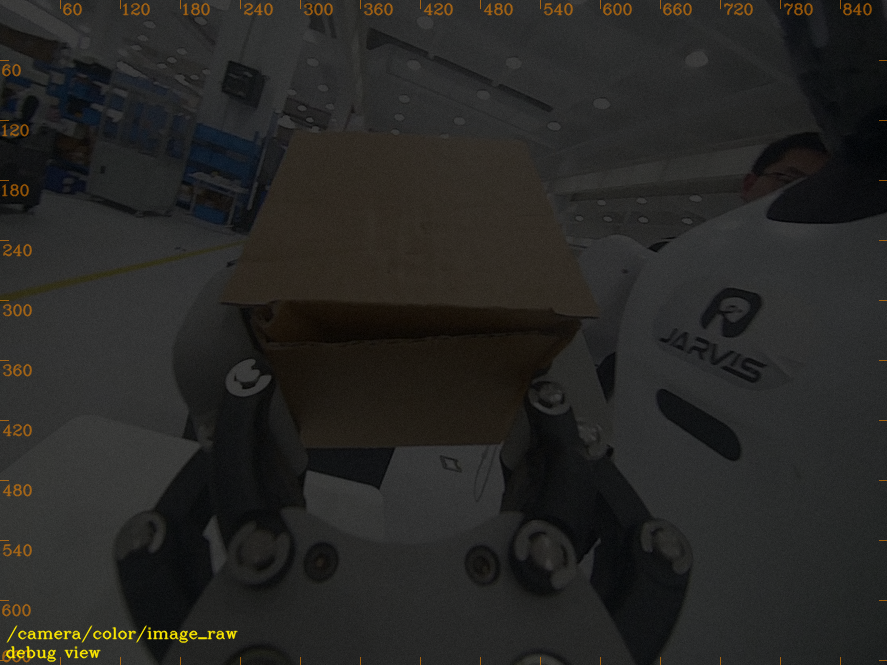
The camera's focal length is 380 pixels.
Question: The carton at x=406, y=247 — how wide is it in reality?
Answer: around 8.0 cm

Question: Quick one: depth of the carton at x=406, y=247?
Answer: around 9.2 cm

